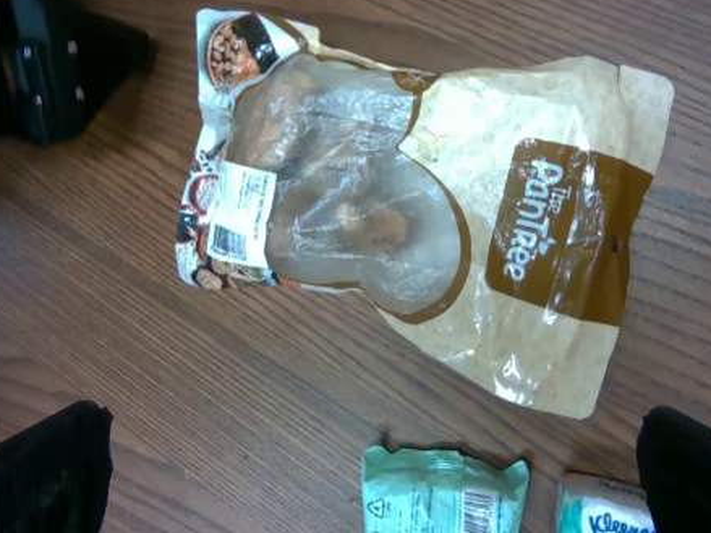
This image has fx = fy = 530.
Relative to the gripper, the green packet at (436, 491) is on the right.
The fingertips would draw even with the green packet at (436, 491) after a forward move of 0.103m.
